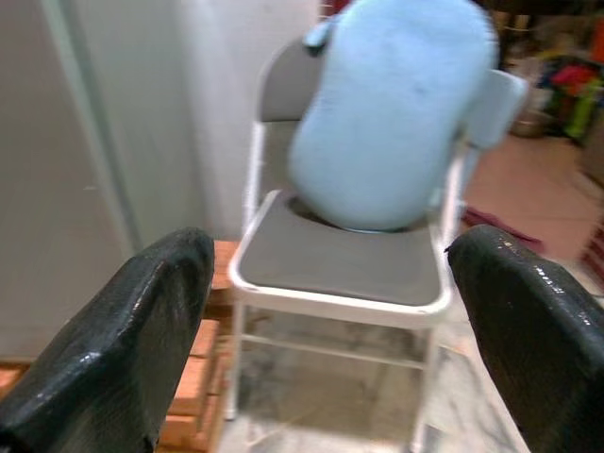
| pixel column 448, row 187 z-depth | 29.9 inches |
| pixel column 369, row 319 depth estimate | 24.3 inches |
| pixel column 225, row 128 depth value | 36.5 inches |
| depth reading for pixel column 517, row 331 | 2.9 inches |
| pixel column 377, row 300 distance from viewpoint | 24.0 inches |
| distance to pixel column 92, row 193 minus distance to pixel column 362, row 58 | -6.6 inches |
